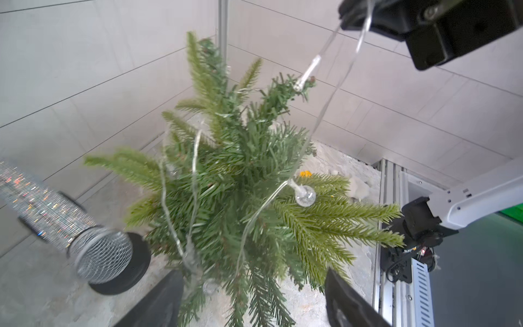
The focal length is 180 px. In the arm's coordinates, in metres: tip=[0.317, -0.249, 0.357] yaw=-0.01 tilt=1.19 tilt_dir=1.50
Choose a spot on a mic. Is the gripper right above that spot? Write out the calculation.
Mic: at (109, 254)
Spot straight below the gripper: (229, 323)
Error right in the picture ≈ -0.134 m
Error up in the picture ≈ 0.038 m
Picture right, in the arm's axes = (cos(yaw), sin(yaw)) = (cos(-0.01), sin(-0.01)) = (1.000, -0.010)
Picture up, in the arm's axes = (-sin(yaw), cos(yaw)) = (0.010, 1.000)
Move = error right × picture right + error up × picture up = -0.134 × (1.000, -0.010) + 0.038 × (0.010, 1.000) = (-0.134, 0.039) m
Goal = tip + move = (0.317, -0.249) + (-0.134, 0.039) = (0.183, -0.210) m
Distance to move = √((-0.134)² + 0.039²) = 0.140 m
Lined up (within 0.02 m)? 0.140 ≥ 0.02, so no
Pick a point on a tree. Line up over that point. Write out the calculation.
Tree: at (298, 237)
Spot straight below the gripper: (229, 323)
Error right in the picture ≈ 0.055 m
Error up in the picture ≈ 0.050 m
Picture right, in the arm's axes = (cos(yaw), sin(yaw)) = (cos(-0.01), sin(-0.01)) = (1.000, -0.010)
Picture up, in the arm's axes = (-sin(yaw), cos(yaw)) = (0.010, 1.000)
Move = error right × picture right + error up × picture up = 0.055 × (1.000, -0.010) + 0.050 × (0.010, 1.000) = (0.056, 0.049) m
Goal = tip + move = (0.317, -0.249) + (0.056, 0.049) = (0.373, -0.200) m
Distance to move = √(0.056² + 0.049²) = 0.074 m
Lined up before the move (within 0.02 m)? 0.074 ≥ 0.02, so no
